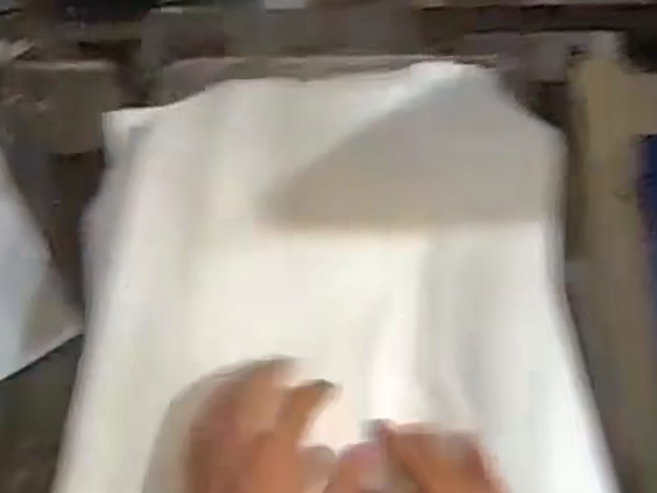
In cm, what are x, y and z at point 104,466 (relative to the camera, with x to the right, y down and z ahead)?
(-15.3, 15.0, 51.6)

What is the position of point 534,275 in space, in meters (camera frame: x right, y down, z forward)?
(0.148, 0.022, 0.579)

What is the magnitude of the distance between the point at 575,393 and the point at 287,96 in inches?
12.37

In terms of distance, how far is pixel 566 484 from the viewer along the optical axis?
0.541 meters

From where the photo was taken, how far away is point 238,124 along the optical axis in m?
0.621

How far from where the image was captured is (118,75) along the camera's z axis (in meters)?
0.914

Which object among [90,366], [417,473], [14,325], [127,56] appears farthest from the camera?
[127,56]

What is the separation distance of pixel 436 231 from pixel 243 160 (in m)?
0.159

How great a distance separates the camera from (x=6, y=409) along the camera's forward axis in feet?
2.271

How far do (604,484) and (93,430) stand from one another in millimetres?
359

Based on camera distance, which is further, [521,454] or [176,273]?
[176,273]

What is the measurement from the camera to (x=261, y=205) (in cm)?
61.2

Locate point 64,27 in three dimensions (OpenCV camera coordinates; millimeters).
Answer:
(-300, -247, 885)

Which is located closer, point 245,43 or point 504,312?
point 504,312

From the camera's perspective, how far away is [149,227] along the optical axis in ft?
1.931

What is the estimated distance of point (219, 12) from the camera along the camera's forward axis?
3.012 feet

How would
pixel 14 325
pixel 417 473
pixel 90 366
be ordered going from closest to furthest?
pixel 417 473, pixel 90 366, pixel 14 325

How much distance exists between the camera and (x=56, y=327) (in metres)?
0.722

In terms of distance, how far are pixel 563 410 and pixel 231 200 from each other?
0.945 feet

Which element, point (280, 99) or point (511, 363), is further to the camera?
point (280, 99)

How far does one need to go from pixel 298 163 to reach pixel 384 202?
75mm

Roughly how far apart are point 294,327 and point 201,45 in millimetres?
469

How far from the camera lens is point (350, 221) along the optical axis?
0.611 meters
